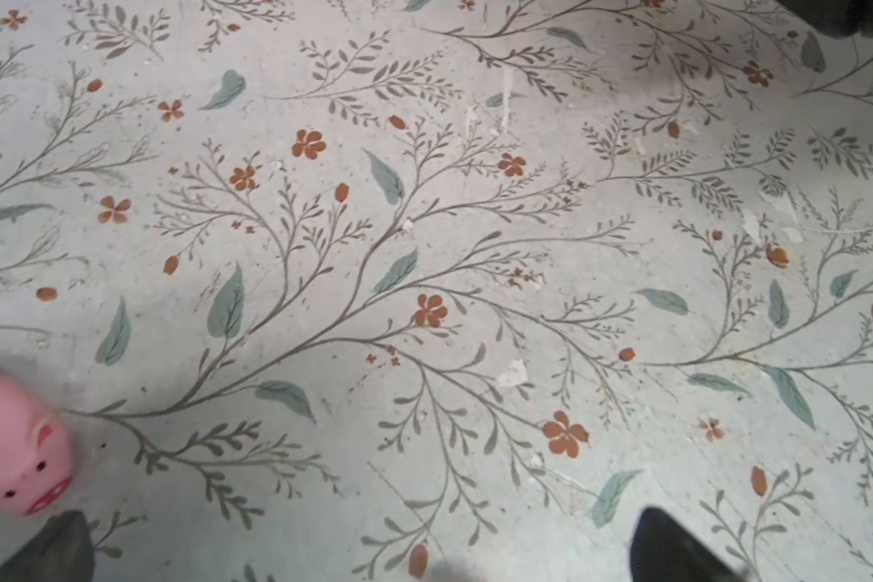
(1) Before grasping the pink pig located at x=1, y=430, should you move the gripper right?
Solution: No
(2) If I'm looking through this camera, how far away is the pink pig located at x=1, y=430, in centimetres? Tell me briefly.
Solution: About 18.1 centimetres.
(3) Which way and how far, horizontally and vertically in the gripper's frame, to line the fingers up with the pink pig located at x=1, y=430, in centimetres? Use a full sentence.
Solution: Move the gripper 11.8 centimetres to the left and 4.9 centimetres down.
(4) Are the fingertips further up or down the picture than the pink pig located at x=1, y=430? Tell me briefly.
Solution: In the picture, the fingertips appear further down.
